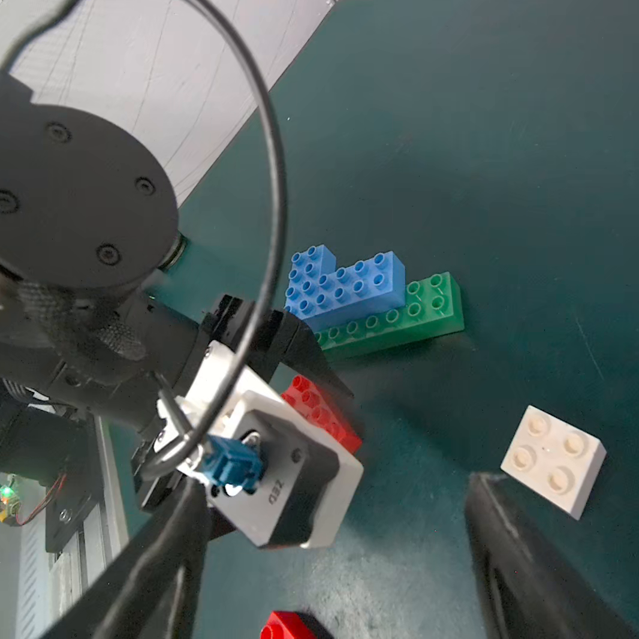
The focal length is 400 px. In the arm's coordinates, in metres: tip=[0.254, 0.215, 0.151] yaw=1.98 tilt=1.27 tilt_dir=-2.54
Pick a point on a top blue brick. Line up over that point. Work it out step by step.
Top blue brick: pixel (330, 298)
Spot straight below the gripper: (504, 594)
Offset right in the image ≈ -0.063 m
Offset up in the image ≈ 0.162 m
Image right, in the arm's axes = (cos(yaw), sin(yaw)) = (cos(1.98), sin(1.98)) = (-0.398, 0.917)
Image up, in the arm's axes = (-sin(yaw), cos(yaw)) = (-0.917, -0.398)
Move = offset right * image right + offset up * image up = -0.063 * (-0.398, 0.917) + 0.162 * (-0.917, -0.398) = (-0.123, -0.122) m
Goal = tip + move = (0.254, 0.215) + (-0.123, -0.122) = (0.131, 0.093) m
Distance to move = sqrt((-0.123)^2 + (-0.122)^2) = 0.173 m
Already lined up (within 0.02 m)? 0.173 >= 0.02, so no
